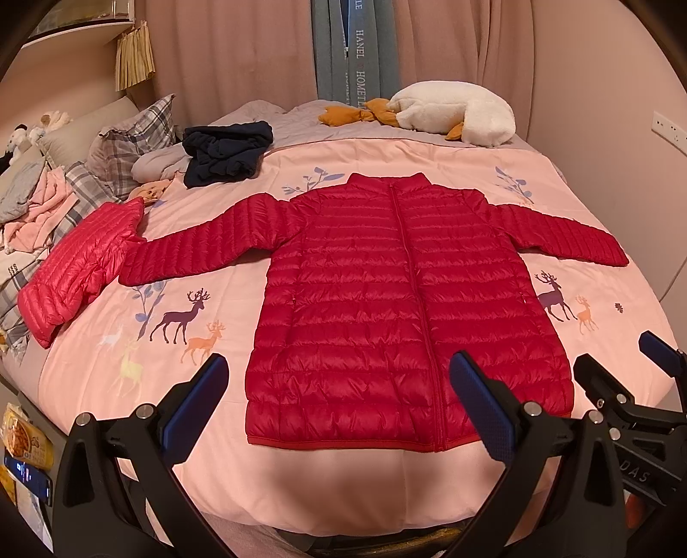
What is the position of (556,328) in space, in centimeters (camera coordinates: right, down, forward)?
(33.2, 7.5, 30.2)

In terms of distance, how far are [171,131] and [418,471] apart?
1.600 meters

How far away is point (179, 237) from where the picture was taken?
481mm

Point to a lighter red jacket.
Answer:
[77, 266]

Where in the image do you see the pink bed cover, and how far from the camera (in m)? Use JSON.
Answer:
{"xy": [326, 485], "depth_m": 0.200}

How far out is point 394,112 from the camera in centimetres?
83.2

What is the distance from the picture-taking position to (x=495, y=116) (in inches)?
26.66

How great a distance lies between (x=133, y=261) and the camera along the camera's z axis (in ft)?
1.486

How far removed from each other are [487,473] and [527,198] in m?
0.681

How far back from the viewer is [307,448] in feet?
0.730

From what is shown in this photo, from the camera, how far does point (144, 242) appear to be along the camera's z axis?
0.531 m

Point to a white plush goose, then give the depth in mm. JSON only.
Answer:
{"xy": [455, 113], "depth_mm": 715}

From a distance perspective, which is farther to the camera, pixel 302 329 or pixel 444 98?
pixel 444 98

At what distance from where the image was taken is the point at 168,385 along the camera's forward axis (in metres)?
0.284

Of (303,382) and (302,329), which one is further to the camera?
(302,329)

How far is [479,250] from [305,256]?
10.93 inches

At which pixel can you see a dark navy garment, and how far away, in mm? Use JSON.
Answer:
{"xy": [226, 152], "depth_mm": 691}

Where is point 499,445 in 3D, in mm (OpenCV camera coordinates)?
(51, 53, 61)

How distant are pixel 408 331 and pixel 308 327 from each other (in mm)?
117

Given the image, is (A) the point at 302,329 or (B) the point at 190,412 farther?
(A) the point at 302,329

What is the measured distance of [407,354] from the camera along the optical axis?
0.876 ft
